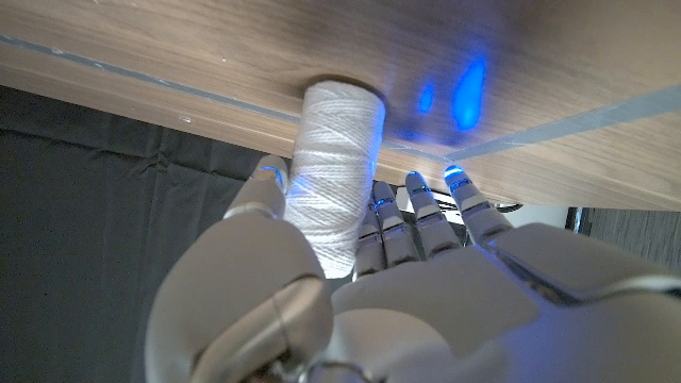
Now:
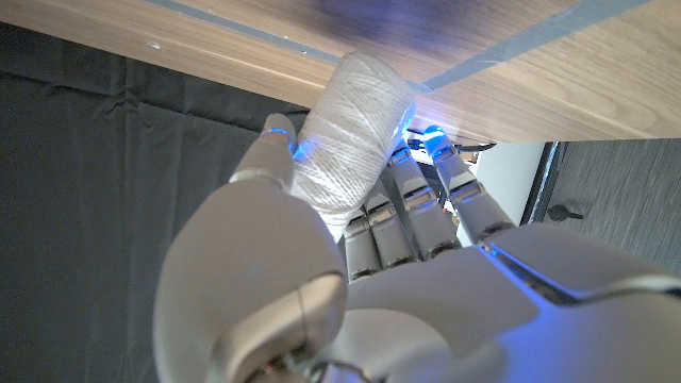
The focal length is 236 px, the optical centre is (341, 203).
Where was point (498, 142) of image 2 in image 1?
[525, 203]
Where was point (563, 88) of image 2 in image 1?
[604, 166]
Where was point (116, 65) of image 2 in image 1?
[154, 133]
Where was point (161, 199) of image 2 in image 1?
[178, 254]
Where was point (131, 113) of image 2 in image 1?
[161, 173]
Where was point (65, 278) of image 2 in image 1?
[76, 334]
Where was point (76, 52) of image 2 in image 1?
[121, 122]
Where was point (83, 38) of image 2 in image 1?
[127, 113]
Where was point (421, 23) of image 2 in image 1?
[443, 112]
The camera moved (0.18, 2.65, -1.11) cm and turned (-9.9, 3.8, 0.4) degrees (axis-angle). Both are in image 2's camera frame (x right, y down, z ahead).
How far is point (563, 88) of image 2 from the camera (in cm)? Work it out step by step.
Same point in image 1: (604, 166)
Lens distortion: small, but non-square pixels can throw off triangulation
Estimated depth ≈ 17.8 cm
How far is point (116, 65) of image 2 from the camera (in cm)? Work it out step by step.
Same point in image 1: (154, 133)
Lens distortion: small, but non-square pixels can throw off triangulation
Estimated depth ≈ 46.4 cm
